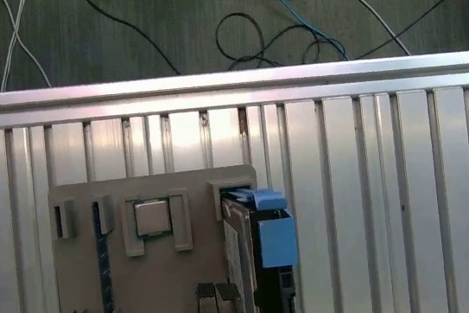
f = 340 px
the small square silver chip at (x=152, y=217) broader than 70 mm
No
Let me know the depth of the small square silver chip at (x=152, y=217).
Roughly 33.1 cm from the viewpoint.
